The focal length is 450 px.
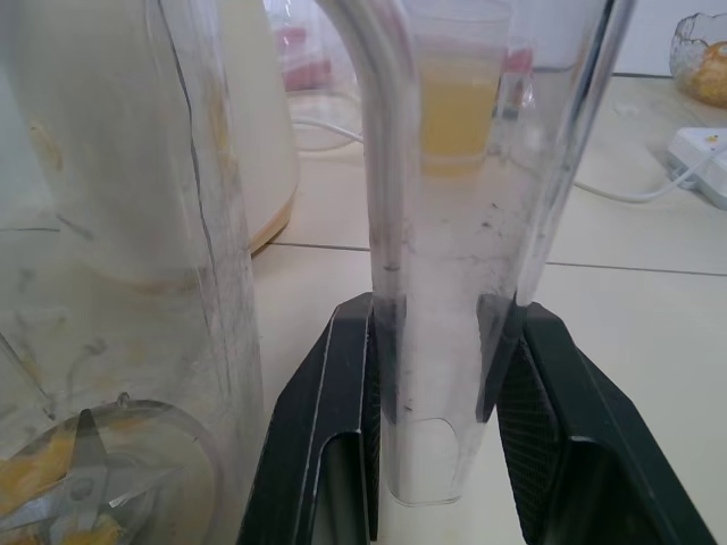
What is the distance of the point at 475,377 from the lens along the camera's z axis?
7.6 centimetres

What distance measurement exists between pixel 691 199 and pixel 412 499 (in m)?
0.319

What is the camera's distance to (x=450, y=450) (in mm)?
92

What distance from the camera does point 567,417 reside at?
60 millimetres

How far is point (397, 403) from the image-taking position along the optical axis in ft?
0.263

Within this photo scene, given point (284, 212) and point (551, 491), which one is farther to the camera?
point (284, 212)

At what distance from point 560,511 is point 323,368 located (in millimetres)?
39

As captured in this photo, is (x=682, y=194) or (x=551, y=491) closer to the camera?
(x=551, y=491)

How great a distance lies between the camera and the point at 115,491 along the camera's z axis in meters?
0.143

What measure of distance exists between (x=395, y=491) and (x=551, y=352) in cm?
6.1

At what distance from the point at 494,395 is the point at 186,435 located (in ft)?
0.405

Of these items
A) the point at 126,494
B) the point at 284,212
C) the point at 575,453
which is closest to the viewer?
the point at 575,453

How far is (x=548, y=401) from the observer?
0.063 metres

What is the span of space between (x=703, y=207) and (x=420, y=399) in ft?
1.072

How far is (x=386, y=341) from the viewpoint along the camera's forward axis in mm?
73

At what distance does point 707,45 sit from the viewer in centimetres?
48.0

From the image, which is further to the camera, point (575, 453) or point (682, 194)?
point (682, 194)

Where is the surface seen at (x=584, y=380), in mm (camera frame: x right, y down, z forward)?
(32, 15, 64)

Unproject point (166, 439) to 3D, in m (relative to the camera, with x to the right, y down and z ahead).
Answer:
(-0.069, 0.059, 0.158)

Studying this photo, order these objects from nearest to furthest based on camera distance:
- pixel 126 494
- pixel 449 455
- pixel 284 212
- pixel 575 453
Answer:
pixel 575 453 < pixel 449 455 < pixel 126 494 < pixel 284 212

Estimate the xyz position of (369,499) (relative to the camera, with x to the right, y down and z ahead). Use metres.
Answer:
(0.001, 0.033, 0.067)

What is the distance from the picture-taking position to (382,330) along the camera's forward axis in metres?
0.073

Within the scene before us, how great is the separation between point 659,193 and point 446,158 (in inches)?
12.64
